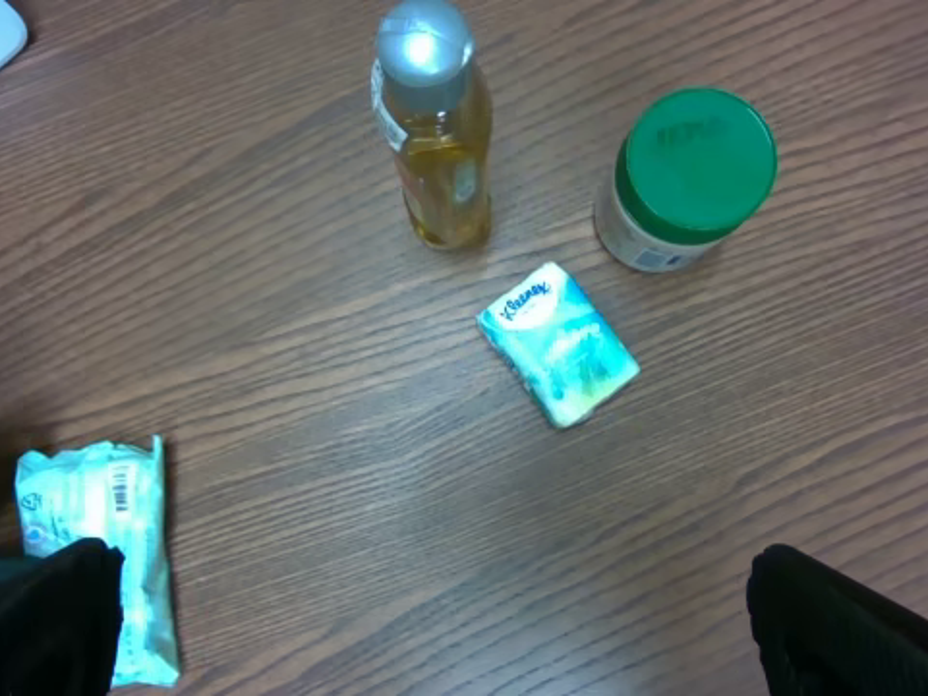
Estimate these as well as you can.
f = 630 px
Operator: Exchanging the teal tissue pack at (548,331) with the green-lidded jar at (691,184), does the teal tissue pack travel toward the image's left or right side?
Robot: right
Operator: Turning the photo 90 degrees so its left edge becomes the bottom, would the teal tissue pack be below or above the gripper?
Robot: above
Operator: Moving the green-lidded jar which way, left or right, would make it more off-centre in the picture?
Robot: right
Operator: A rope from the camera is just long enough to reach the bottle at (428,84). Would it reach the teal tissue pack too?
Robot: no
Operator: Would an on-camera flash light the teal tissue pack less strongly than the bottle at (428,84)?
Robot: yes
